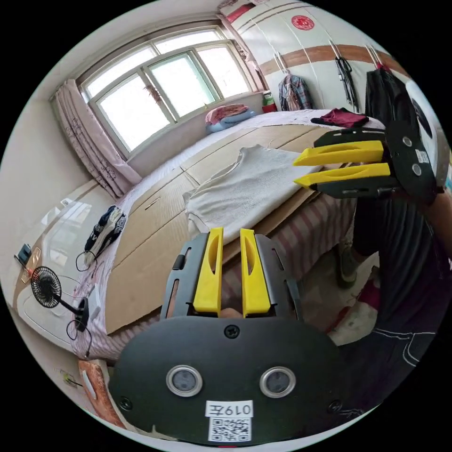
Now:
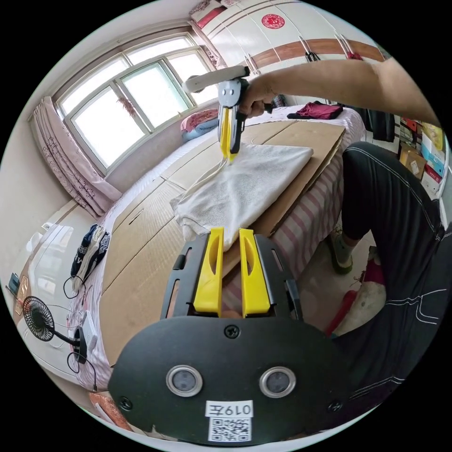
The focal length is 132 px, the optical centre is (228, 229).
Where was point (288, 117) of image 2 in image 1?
[311, 121]
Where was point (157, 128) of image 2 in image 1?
[182, 118]
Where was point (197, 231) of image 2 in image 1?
[199, 228]
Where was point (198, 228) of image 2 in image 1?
[201, 225]
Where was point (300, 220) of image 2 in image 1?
[298, 230]
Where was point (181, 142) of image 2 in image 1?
[205, 134]
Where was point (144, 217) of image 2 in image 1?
[159, 205]
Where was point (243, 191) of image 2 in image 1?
[248, 195]
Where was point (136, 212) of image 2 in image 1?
[153, 199]
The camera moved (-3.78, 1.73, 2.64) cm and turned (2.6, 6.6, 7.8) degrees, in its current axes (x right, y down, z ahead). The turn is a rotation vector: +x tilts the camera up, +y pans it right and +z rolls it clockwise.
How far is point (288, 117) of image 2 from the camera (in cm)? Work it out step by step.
In image 1: (311, 121)
Lens distortion: too large to triangulate
Estimated depth ≈ 75.2 cm
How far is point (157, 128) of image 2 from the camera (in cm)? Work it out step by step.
In image 1: (182, 118)
Lens distortion: too large to triangulate
Estimated depth ≈ 194.4 cm
